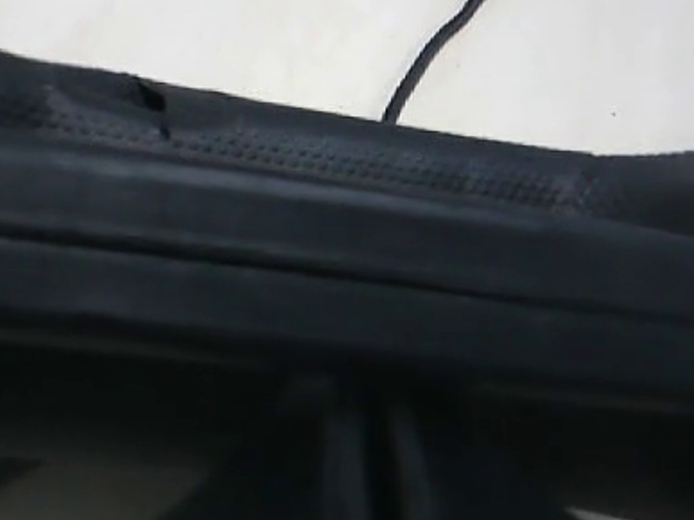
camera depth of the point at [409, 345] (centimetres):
9
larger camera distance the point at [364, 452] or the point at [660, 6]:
point at [660, 6]
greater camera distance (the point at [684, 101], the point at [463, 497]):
point at [684, 101]
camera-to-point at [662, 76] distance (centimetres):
46
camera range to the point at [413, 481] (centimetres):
8
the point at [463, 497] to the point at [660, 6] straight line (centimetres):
49
